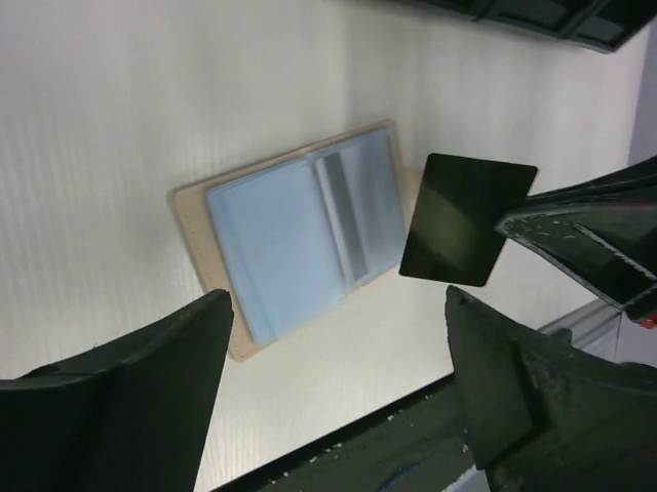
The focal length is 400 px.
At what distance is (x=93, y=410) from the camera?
2.63 inches

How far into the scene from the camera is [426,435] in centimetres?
36.4

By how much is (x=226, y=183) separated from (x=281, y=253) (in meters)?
0.051

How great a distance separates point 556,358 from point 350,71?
0.213 m

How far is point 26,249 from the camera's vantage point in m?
0.163

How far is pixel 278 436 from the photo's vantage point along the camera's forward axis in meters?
0.262

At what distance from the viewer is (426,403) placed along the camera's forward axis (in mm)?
356

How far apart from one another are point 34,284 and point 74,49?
0.098 m

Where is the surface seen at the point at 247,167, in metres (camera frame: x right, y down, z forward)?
(-0.046, -0.042, 0.214)

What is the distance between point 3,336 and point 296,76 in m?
0.186

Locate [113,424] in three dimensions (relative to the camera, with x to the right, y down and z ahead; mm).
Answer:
(-40, 33, 72)

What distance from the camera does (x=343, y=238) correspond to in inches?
10.09

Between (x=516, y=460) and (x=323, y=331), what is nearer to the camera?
(x=516, y=460)

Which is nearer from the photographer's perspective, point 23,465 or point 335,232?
point 23,465

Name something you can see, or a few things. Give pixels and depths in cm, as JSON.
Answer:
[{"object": "credit card", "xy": [467, 218], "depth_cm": 21.0}]

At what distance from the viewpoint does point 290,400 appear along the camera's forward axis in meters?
0.262

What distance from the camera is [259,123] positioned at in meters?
0.215

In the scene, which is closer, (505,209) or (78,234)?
(78,234)
